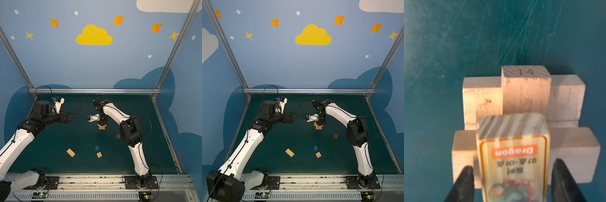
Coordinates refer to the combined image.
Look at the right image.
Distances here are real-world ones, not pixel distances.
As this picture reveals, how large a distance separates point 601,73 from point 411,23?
124mm

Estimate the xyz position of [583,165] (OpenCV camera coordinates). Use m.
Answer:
(0.042, 0.030, 0.114)

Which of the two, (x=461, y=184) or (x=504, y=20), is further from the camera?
(x=504, y=20)

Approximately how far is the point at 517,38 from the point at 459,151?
0.219 ft

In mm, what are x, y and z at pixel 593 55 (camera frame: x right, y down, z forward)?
(58, -28, 129)

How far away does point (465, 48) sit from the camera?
0.119 m

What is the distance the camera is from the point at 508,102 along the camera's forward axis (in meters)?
0.109

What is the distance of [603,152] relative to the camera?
0.572 feet

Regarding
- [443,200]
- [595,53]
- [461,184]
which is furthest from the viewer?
[443,200]

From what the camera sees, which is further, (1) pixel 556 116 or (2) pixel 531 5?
(1) pixel 556 116

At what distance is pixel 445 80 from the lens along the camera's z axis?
0.421ft

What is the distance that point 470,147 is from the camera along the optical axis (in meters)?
0.104

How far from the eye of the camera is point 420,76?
0.125 meters

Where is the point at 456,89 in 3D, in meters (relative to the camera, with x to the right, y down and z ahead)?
(-0.032, -0.008, 0.132)

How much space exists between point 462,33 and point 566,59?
6.8 cm

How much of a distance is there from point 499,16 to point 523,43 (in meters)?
0.021

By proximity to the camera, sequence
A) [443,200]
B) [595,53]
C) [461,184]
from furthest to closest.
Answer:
[443,200], [595,53], [461,184]

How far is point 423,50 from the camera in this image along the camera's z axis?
0.383ft

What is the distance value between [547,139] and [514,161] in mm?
16

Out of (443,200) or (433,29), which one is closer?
(433,29)

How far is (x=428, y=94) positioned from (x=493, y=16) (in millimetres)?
64

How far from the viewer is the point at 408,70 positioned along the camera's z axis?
0.122 m

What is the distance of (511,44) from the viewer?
120 millimetres
